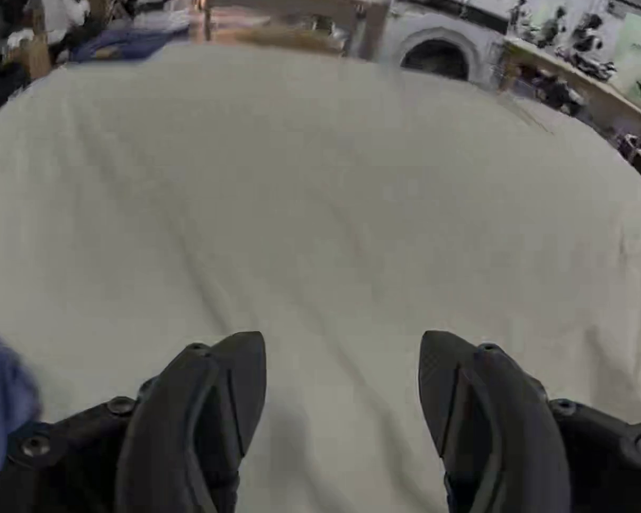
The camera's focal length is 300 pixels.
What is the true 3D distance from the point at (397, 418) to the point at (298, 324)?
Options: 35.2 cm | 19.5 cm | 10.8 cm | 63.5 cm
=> 10.8 cm
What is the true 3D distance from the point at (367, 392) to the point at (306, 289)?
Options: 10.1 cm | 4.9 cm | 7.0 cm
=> 10.1 cm
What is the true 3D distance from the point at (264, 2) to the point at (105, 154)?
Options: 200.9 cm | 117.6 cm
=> 117.6 cm
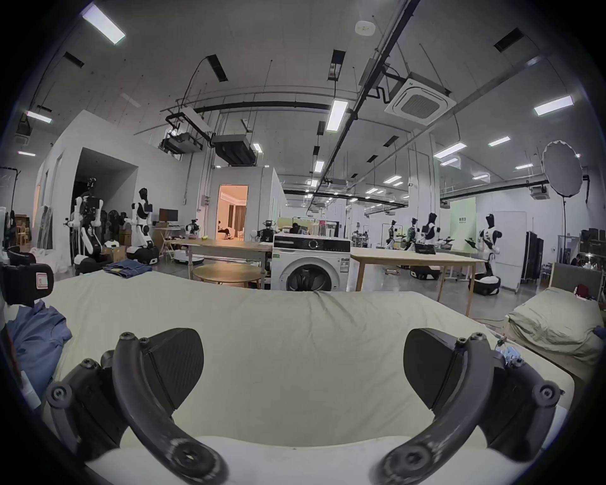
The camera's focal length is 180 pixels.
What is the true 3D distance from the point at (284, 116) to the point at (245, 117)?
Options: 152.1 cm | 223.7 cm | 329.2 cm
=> 152.1 cm
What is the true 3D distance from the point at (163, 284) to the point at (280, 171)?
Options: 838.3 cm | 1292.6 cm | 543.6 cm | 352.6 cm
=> 838.3 cm
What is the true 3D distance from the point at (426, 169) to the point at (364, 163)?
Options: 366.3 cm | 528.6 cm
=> 366.3 cm
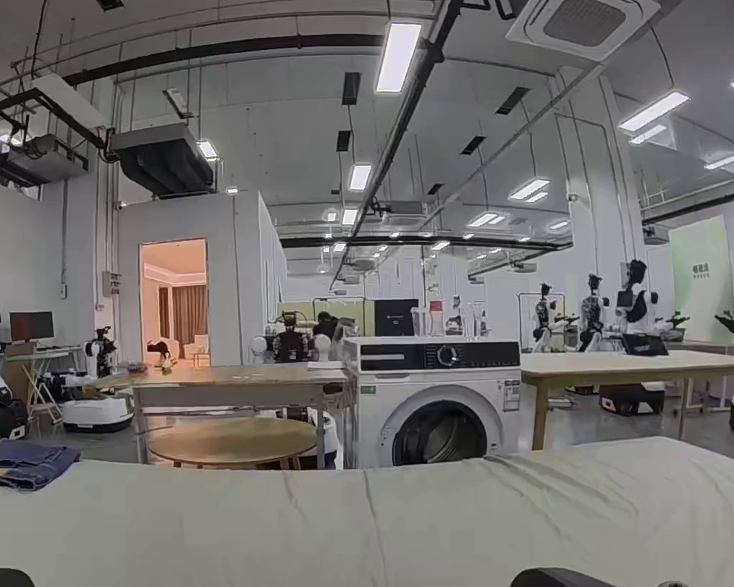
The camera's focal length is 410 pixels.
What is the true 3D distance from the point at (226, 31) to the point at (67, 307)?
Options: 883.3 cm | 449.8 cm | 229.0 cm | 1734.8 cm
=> 449.8 cm
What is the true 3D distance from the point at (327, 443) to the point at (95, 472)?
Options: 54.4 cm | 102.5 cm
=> 102.5 cm
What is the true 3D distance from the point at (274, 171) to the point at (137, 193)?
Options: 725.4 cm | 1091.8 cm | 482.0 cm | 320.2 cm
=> 320.2 cm
